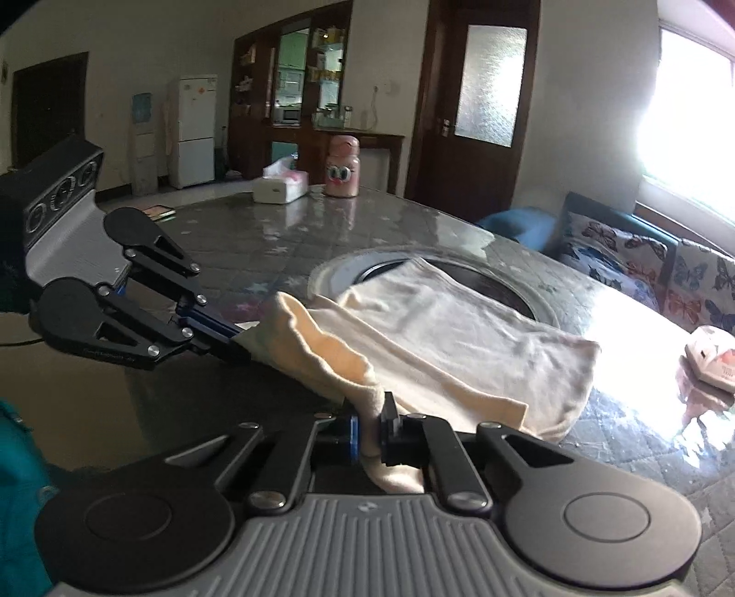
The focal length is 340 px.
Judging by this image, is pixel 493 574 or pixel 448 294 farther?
pixel 448 294

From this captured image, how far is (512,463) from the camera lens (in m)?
0.067

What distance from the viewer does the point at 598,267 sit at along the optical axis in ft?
4.488

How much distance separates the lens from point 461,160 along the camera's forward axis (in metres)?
2.300

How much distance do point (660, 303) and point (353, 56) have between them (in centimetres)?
294.3

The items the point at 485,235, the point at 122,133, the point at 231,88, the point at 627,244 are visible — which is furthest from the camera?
the point at 231,88

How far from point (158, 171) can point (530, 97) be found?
4168 mm

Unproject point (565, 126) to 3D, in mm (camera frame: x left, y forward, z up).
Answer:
(-1194, 1564, 1148)

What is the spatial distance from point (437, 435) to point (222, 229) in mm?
571

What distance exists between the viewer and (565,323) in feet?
1.312

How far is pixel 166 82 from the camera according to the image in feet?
9.908

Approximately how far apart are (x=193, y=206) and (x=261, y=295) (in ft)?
1.493

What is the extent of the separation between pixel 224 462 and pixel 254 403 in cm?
18.4

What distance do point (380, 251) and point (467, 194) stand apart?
6.916 feet

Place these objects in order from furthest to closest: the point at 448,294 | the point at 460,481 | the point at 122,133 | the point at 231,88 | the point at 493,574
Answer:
the point at 231,88 > the point at 122,133 > the point at 448,294 > the point at 460,481 > the point at 493,574

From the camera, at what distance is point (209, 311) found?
0.734 ft

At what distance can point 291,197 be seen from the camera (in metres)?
0.713

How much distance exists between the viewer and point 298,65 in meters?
3.528

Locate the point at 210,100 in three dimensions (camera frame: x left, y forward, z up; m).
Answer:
(1.910, 3.234, 2.641)

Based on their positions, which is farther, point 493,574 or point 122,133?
point 122,133

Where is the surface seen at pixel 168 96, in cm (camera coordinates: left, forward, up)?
(243.6, 301.0, 271.6)

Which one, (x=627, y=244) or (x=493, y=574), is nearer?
(x=493, y=574)

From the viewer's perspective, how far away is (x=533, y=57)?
4.898 feet
